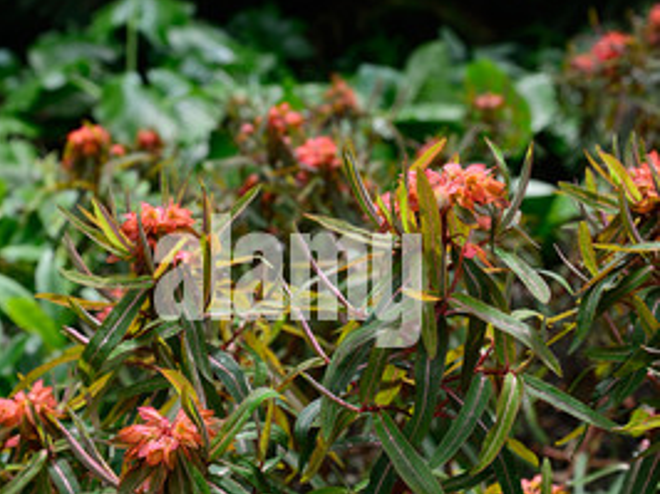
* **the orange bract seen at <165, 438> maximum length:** 5 centimetres
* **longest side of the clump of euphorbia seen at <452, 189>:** 7 centimetres
